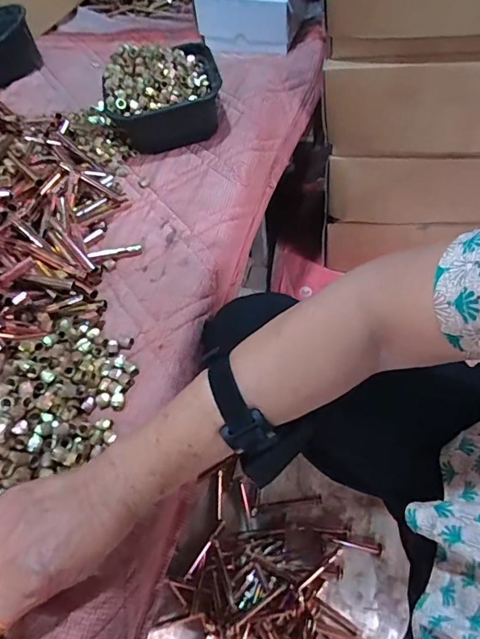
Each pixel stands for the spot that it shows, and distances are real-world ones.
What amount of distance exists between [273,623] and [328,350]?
58.1 centimetres

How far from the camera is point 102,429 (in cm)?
42.5

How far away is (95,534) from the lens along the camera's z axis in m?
0.342

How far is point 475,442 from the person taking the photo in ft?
1.243

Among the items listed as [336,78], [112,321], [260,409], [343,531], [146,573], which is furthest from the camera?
[343,531]

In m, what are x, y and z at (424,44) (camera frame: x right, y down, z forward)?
(0.267, -0.399, 0.593)

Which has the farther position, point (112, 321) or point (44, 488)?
point (112, 321)

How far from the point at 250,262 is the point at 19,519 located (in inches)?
32.28

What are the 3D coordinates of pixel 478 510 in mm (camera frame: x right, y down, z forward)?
(177, 140, 326)

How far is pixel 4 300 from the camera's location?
44.8cm

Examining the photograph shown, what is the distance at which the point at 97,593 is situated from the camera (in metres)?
0.367

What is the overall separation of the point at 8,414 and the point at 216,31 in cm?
74.0

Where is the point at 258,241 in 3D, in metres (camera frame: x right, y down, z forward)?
(0.049, -0.200, 1.085)

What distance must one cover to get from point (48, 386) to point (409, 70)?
64.9 centimetres

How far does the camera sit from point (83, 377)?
1.460ft

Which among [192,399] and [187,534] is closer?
[192,399]

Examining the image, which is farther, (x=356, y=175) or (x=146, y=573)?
(x=356, y=175)

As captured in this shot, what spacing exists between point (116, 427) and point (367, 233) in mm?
688

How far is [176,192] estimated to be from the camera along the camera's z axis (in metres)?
0.594

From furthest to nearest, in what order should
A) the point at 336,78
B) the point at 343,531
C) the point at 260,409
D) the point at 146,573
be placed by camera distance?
the point at 343,531 > the point at 336,78 > the point at 146,573 > the point at 260,409

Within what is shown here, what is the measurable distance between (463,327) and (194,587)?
2.225 ft

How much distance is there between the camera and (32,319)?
489 millimetres

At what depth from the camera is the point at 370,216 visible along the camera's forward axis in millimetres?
868
